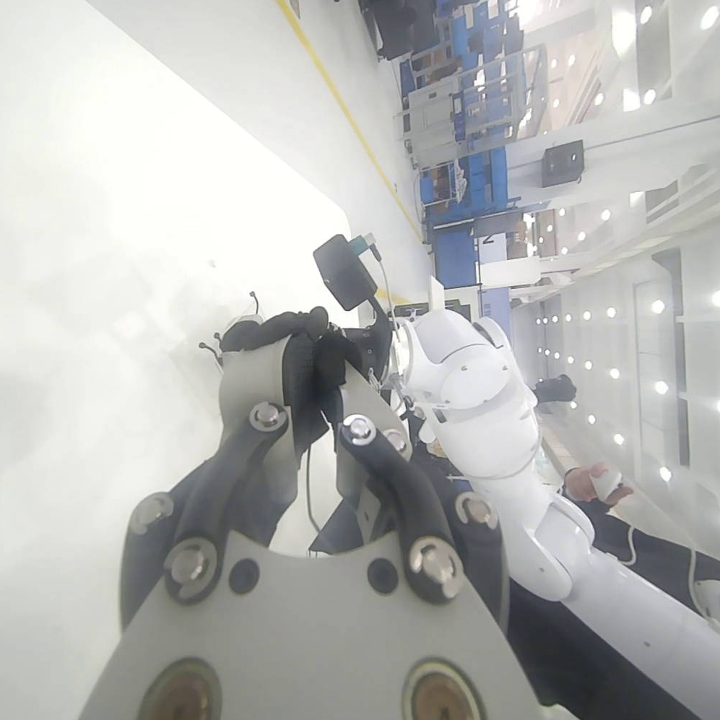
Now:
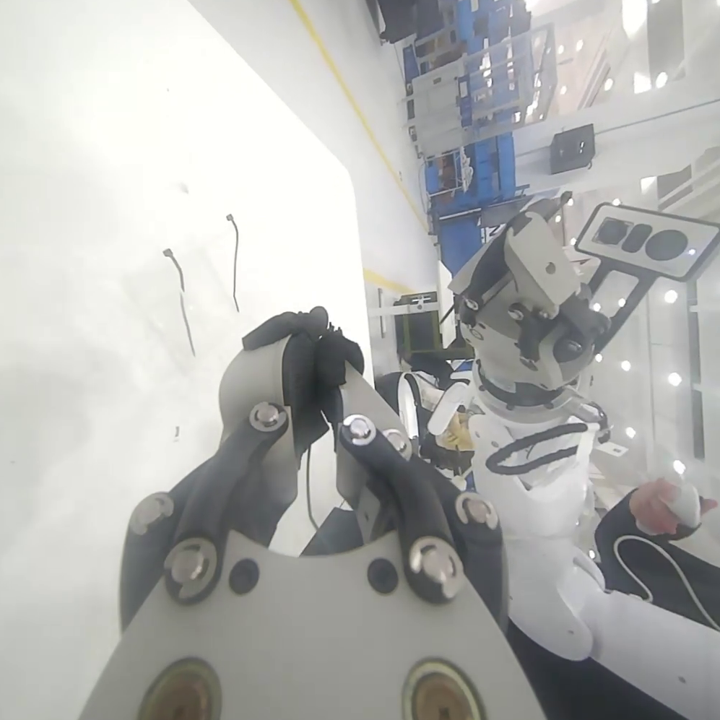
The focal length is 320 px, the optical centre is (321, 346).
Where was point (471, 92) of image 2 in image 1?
[465, 107]
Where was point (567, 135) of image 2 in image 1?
[558, 150]
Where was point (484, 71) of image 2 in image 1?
[478, 87]
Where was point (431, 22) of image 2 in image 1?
[427, 38]
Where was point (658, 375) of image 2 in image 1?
[645, 384]
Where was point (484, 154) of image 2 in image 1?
[478, 167]
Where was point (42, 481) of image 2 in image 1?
[110, 514]
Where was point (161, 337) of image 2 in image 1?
[191, 391]
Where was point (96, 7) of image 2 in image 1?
[145, 136]
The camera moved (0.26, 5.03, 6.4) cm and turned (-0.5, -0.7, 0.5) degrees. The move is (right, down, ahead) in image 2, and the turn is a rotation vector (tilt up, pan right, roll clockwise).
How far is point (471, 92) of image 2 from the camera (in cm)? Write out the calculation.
In image 1: (465, 107)
Lens distortion: small
Corrected for the turn = (465, 107) rotated by (0.5, 0.7, -0.5) degrees = (469, 100)
Disparity in y = 100 - 92 = 8 px, too small to triangulate
Depth by eye ≈ 425.9 cm
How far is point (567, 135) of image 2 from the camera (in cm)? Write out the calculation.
In image 1: (558, 150)
Lens distortion: small
Corrected for the turn = (558, 150) rotated by (0.5, 0.7, -0.5) degrees = (564, 142)
Disparity in y = 142 - 135 = 7 px, too small to triangulate
Depth by eye ≈ 415.2 cm
